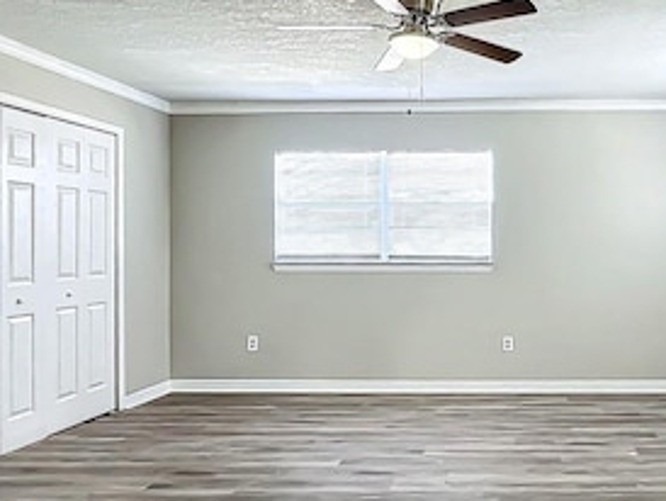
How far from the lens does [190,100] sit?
7896mm

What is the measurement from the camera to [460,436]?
18.8 feet

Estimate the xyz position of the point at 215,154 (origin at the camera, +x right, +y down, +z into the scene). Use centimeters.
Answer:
(-95, -79, 808)

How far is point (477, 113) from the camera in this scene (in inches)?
299

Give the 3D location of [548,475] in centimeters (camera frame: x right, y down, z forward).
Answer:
(111, 117, 461)

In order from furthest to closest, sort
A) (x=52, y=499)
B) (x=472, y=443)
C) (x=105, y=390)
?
(x=105, y=390) > (x=472, y=443) > (x=52, y=499)

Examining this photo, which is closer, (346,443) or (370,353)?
(346,443)

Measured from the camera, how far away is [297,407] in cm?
712

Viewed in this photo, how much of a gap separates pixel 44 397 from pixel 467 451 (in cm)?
272

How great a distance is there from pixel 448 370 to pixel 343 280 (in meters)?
1.16

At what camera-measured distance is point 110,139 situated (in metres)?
7.12

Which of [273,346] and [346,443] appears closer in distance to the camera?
[346,443]

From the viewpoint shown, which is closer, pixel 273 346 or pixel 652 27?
pixel 652 27

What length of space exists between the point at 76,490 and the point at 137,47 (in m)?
2.62

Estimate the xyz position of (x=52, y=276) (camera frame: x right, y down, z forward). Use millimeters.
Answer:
(-1733, 176, 6252)

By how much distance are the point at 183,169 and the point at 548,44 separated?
3.77 metres

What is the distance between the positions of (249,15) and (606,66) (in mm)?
2422

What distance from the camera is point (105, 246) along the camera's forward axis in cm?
703

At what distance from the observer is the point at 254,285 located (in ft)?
26.2

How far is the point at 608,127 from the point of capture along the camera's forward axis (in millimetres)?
7336

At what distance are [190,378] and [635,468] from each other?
4401 mm

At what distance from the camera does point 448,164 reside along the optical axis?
767 centimetres

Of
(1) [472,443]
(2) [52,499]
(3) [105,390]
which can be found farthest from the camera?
(3) [105,390]
